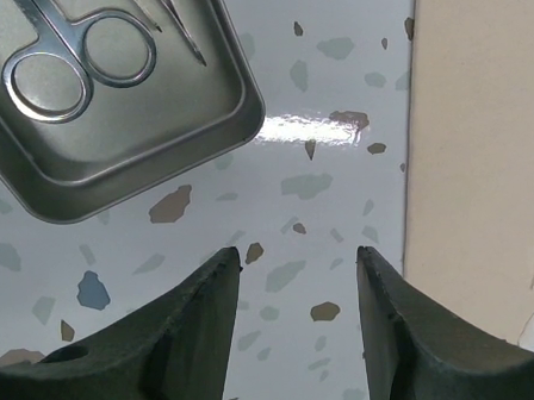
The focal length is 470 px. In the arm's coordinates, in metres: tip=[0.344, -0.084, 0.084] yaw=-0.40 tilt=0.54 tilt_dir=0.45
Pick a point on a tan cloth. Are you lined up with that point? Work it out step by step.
Tan cloth: pixel (511, 4)
Going straight down, the gripper lands at: (245, 165)
Offset right in the picture ≈ 0.135 m
Offset up in the picture ≈ 0.066 m
Picture right, in the arm's axes = (cos(yaw), sin(yaw)) = (cos(-0.40), sin(-0.40)) = (0.921, -0.389)
Picture up, in the arm's axes = (-sin(yaw), cos(yaw)) = (0.389, 0.921)
Move = offset right * picture right + offset up * picture up = 0.135 * (0.921, -0.389) + 0.066 * (0.389, 0.921) = (0.150, 0.008) m
Goal = tip + move = (0.344, -0.084) + (0.150, 0.008) = (0.494, -0.076) m
Length of the move = sqrt(0.150^2 + 0.008^2) = 0.150 m
Lined up (within 0.02 m)? 0.150 >= 0.02, so no
